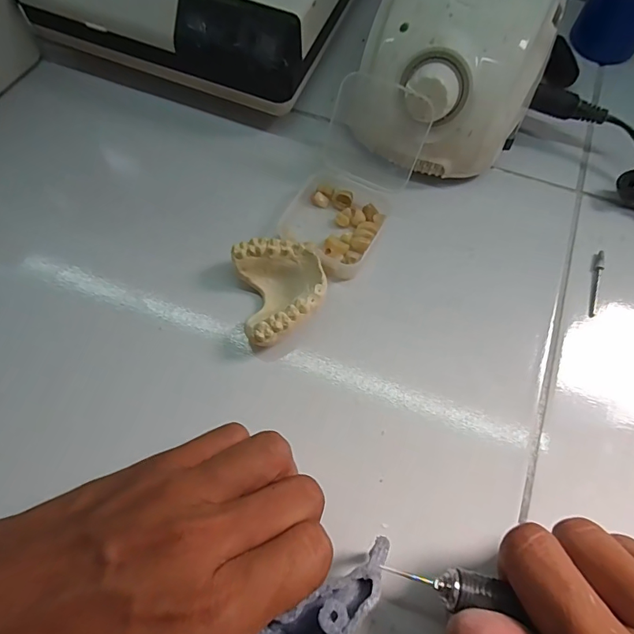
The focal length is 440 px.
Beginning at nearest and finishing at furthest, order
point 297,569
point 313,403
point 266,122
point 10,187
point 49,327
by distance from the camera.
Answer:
point 297,569 < point 313,403 < point 266,122 < point 10,187 < point 49,327

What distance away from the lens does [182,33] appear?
269 mm

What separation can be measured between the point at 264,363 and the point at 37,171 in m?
0.285

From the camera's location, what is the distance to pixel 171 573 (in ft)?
0.499

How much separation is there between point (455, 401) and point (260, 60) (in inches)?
8.92

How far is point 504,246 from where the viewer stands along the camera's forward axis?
0.277 metres

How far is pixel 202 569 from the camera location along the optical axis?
0.510 ft

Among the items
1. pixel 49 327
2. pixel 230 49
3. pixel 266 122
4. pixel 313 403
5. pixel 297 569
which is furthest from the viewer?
pixel 49 327

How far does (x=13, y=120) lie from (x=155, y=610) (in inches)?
14.11

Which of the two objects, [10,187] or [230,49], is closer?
[230,49]

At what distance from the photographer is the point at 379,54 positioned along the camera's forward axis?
0.852ft

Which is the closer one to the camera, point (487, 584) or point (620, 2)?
point (487, 584)

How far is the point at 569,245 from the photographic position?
0.277 meters

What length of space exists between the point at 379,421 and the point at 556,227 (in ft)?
0.560

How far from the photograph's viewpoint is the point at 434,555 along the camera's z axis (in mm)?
212

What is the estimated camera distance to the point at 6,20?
29.7cm

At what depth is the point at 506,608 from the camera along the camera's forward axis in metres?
0.169

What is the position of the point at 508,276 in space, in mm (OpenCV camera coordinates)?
(117, -25, 270)

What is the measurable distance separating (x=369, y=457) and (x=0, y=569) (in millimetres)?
157

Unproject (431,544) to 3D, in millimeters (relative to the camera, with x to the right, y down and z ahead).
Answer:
(55, 110, 214)

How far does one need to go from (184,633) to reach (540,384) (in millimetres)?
206

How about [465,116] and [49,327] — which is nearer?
[465,116]

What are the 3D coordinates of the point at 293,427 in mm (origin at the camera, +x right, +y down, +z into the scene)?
(-12, 57, 229)
